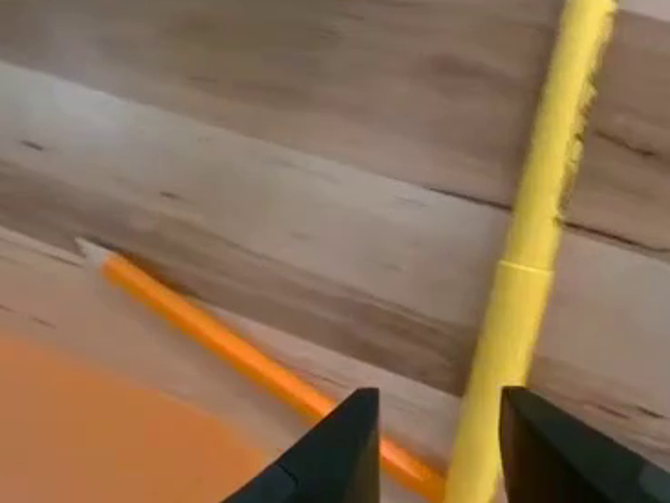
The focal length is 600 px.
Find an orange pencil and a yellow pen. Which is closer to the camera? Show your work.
Orange pencil: pixel (262, 366), depth ≈ 14.8 cm
Yellow pen: pixel (537, 255), depth ≈ 12.4 cm
Compare the depths: 12.4 < 14.8
Closer to the camera: yellow pen
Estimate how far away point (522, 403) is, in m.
0.097
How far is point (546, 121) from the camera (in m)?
0.116
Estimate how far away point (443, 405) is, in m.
0.143
